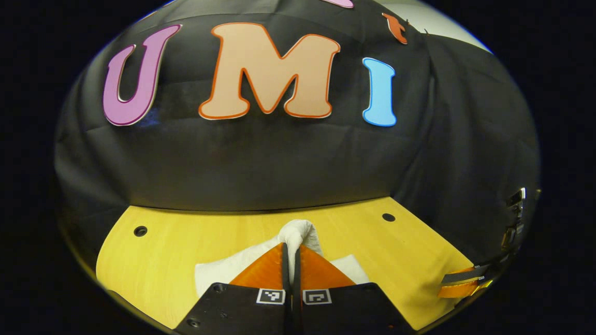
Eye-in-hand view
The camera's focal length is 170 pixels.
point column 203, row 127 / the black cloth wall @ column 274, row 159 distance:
201 millimetres
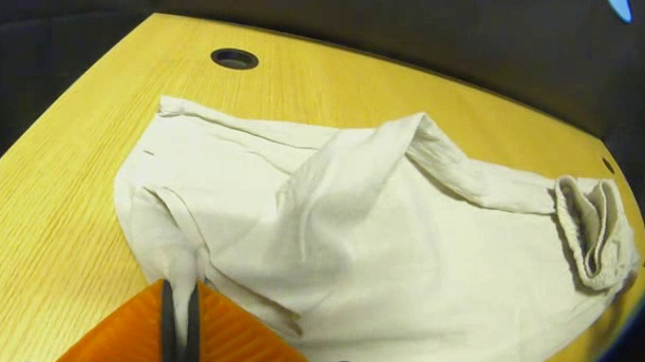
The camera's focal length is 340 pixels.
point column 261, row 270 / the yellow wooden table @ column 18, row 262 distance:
120 millimetres
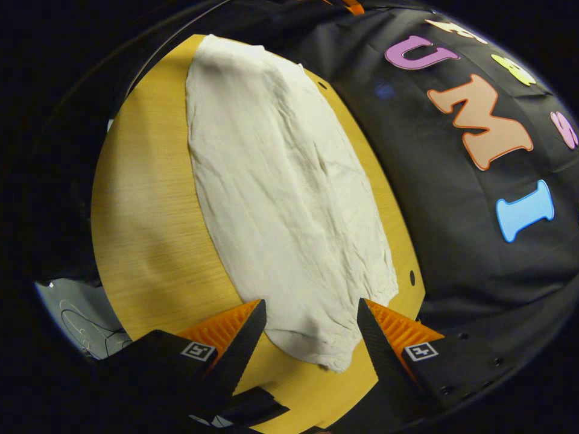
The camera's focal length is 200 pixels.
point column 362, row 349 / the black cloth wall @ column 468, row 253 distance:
592 millimetres
